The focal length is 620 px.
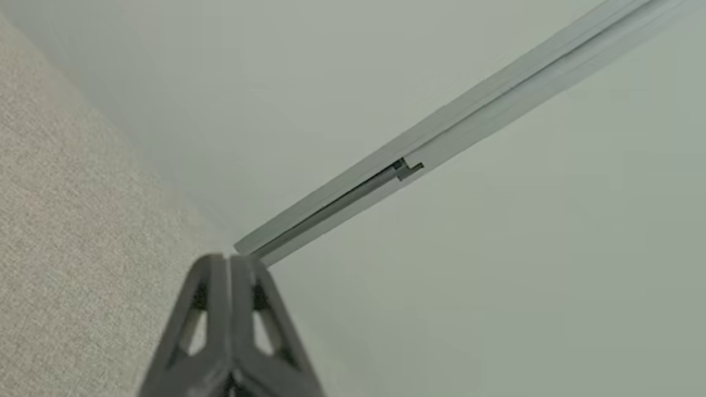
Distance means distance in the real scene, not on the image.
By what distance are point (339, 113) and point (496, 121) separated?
19.1cm

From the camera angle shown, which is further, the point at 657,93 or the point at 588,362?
the point at 588,362

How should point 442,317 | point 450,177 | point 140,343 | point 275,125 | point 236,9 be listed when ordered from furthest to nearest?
point 442,317
point 450,177
point 275,125
point 236,9
point 140,343

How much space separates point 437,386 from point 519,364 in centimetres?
12.6

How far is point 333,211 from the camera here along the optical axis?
818 millimetres

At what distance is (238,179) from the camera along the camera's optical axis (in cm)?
76.0

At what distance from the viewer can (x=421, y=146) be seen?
2.581 ft

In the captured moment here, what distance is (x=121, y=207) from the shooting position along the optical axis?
1.161 ft

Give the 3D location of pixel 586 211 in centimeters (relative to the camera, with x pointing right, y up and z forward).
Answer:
(29.8, -1.7, 86.1)

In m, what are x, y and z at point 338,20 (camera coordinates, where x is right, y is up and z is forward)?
(-0.018, 0.194, 0.683)

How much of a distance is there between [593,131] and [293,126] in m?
0.366

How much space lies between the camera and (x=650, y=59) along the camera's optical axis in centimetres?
77.2

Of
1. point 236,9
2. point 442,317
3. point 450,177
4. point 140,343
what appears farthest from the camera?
point 442,317

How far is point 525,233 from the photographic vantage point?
86.7 centimetres

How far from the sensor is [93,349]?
0.838ft

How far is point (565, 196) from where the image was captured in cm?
84.7

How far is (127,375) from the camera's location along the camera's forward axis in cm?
26.5

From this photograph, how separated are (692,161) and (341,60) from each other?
0.468 metres

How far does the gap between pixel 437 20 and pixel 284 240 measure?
1.098ft

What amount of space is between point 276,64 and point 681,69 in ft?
1.537

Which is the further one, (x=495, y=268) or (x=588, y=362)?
(x=588, y=362)

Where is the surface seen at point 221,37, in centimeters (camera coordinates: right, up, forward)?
(-14.5, 17.9, 66.9)

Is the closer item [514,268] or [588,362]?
[514,268]
